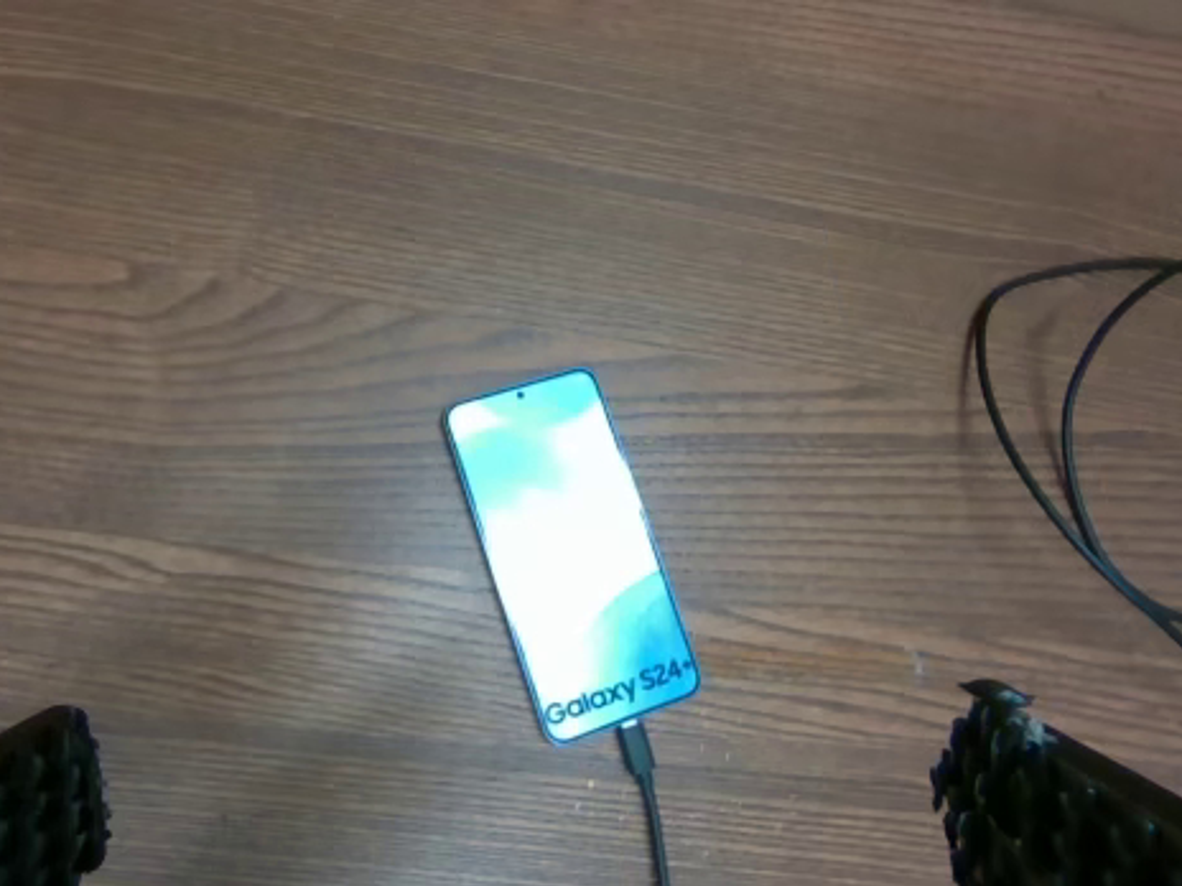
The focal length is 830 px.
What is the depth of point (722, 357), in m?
0.412
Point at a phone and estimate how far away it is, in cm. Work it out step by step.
Position in the image: (574, 556)
Edge pixels: (517, 384), (626, 718)
Apparent size = sqrt((626 - 517)^2 + (718 - 384)^2) = 351 px
Actual size ≈ 15.7 cm
Depth = focal length * actual size / apparent size = 830 * 15.7 / 351 = 37.1 cm
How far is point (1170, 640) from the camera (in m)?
0.423
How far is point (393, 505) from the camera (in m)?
0.372
